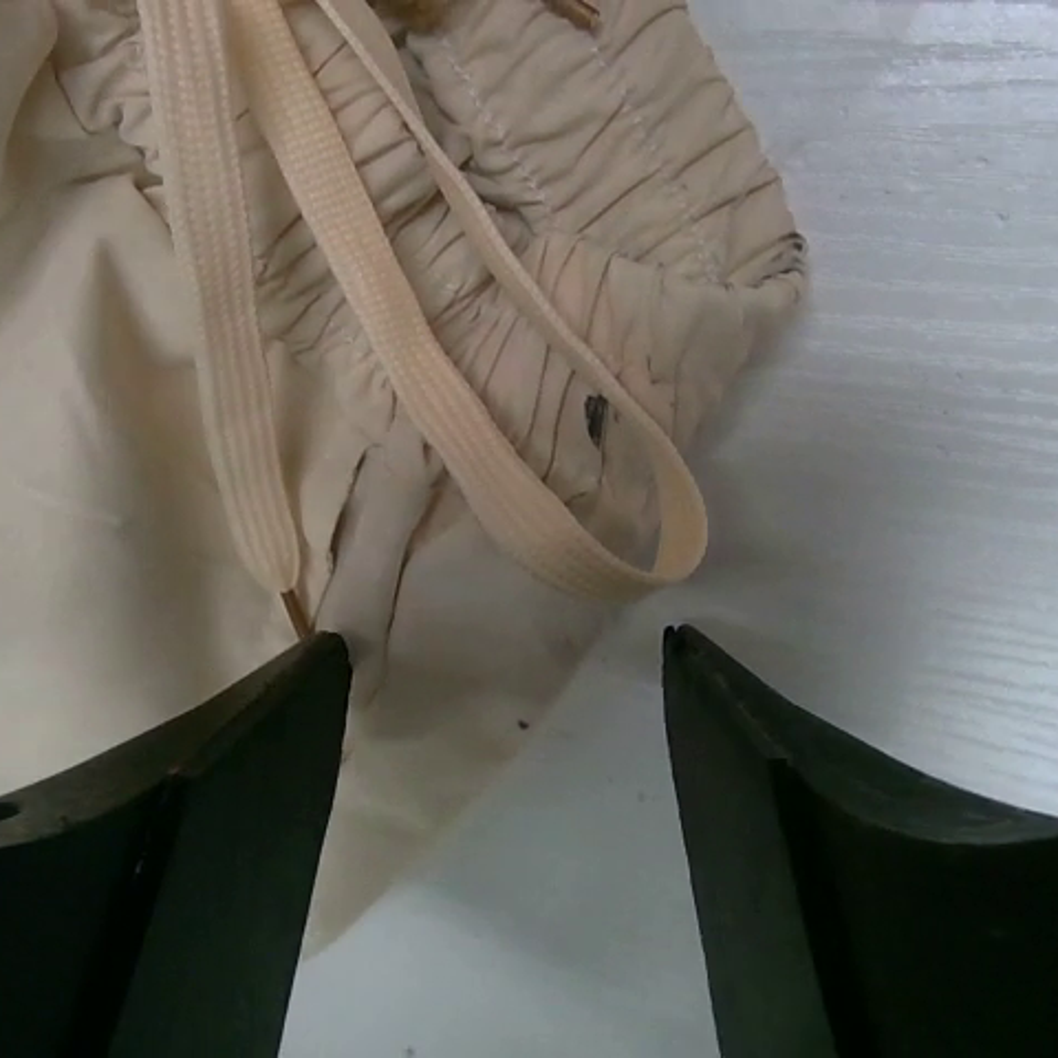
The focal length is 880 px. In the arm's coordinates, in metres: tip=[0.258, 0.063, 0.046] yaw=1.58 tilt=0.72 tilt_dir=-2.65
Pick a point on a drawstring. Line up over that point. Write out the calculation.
Drawstring: pixel (523, 516)
Going straight down, the gripper lands at: (519, 635)
Error right in the image: about 0.006 m
Error up in the image: about 0.025 m
Image right, in the arm's axes = (cos(yaw), sin(yaw)) = (cos(1.58), sin(1.58)) = (-0.009, 1.000)
Image up, in the arm's axes = (-sin(yaw), cos(yaw)) = (-1.000, -0.009)
Move = error right * image right + error up * image up = 0.006 * (-0.009, 1.000) + 0.025 * (-1.000, -0.009) = (-0.025, 0.006) m
Goal = tip + move = (0.258, 0.063) + (-0.025, 0.006) = (0.233, 0.069) m
Length of the move = sqrt((-0.025)^2 + 0.006^2) = 0.026 m
Lined up to begin with (within 0.02 m)? 0.026 >= 0.02, so no
